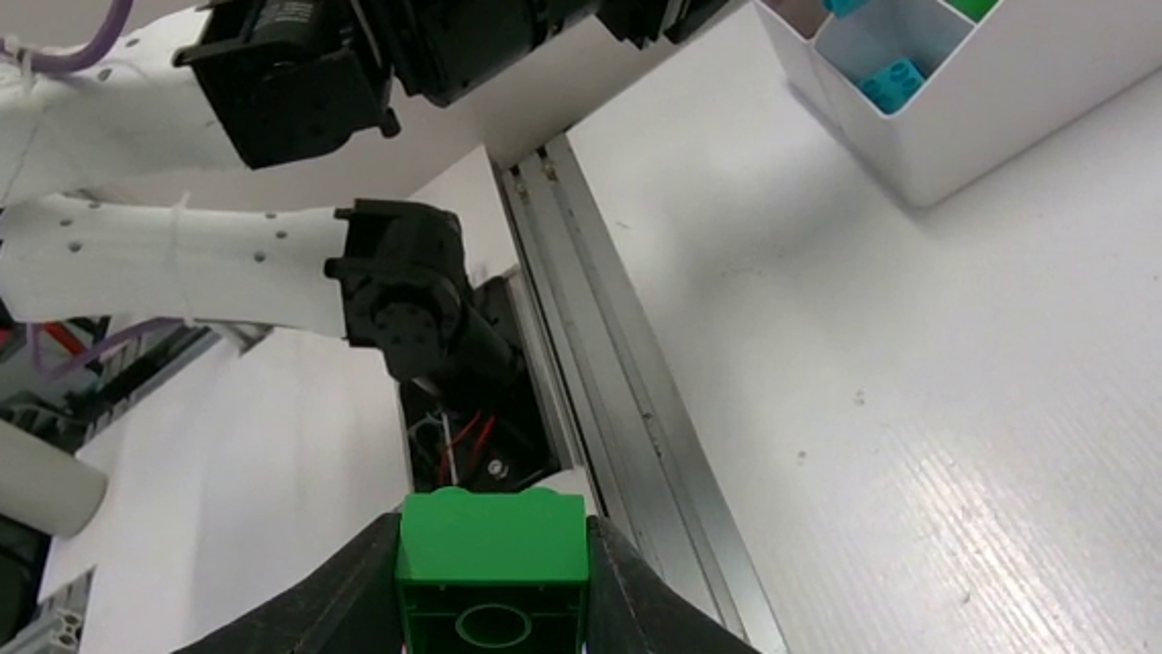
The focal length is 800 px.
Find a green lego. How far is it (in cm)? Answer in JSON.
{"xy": [493, 569], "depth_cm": 12.7}
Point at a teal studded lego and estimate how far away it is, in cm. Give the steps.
Position in the image: (887, 80)
Opposite edges: (872, 101), (916, 68)
Span in the image = √((916 − 872)² + (101 − 68)²) = 55 px
Real span ≈ 2.9 cm
Distance = focal length × real span / span in the image = 800 × 2.9 / 55 = 42.2 cm
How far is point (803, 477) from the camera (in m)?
0.400
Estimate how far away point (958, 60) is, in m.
0.368
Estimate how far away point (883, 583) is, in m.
0.352
